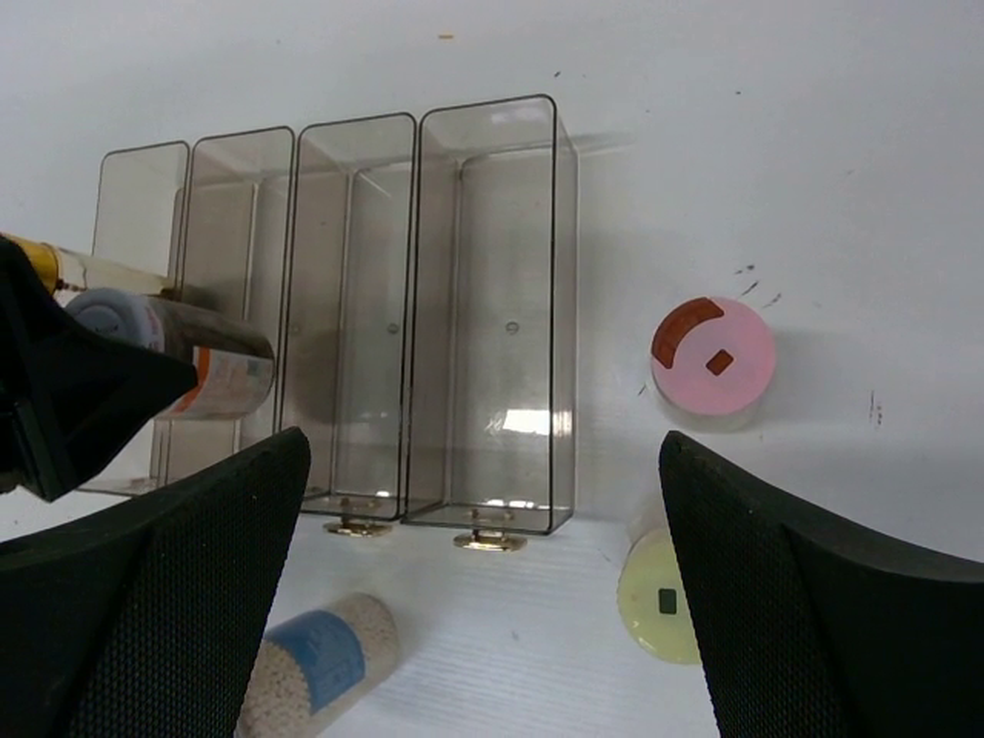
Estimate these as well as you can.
the pink cap, width
Round it. -> 2 in
I want to know how far the pink cap is from the camera. Round it. -> 9 in
